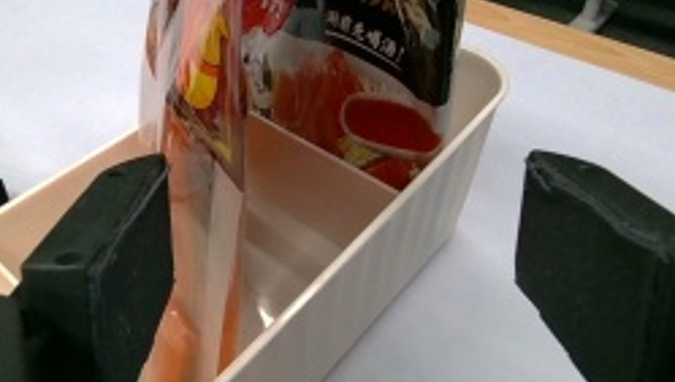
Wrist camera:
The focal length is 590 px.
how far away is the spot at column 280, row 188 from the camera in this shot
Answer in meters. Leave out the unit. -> 0.287
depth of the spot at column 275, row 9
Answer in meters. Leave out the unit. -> 0.274
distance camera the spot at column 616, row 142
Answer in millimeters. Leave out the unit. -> 361
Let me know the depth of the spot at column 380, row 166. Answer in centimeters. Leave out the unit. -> 24.5
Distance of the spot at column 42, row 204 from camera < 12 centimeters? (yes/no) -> no
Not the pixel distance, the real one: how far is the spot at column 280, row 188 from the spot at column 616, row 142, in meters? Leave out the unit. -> 0.209
